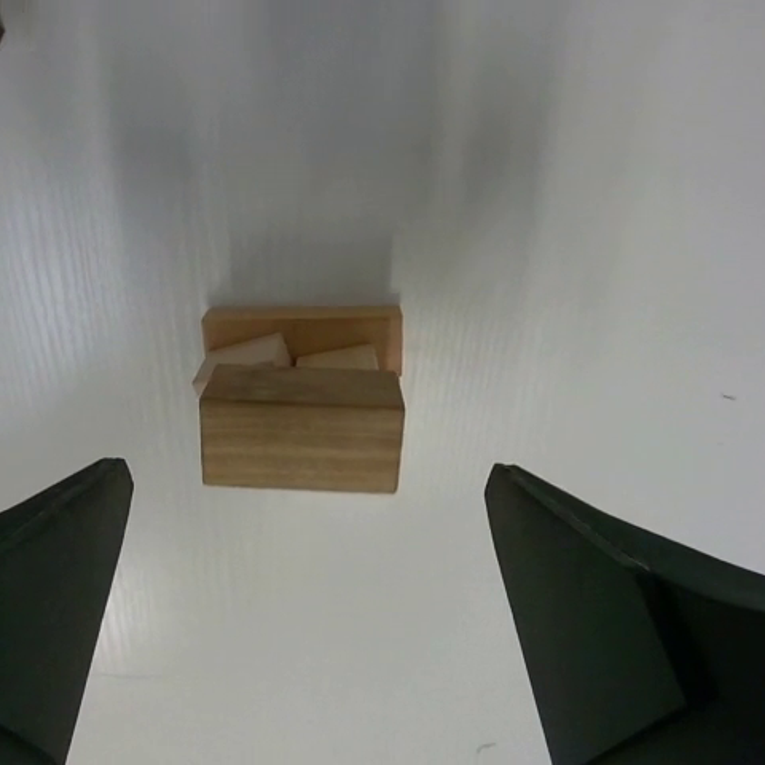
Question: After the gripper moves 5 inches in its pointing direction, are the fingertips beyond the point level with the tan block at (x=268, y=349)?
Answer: Yes

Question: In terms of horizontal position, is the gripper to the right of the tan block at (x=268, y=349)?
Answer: Yes

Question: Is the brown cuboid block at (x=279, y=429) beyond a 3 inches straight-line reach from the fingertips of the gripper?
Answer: No

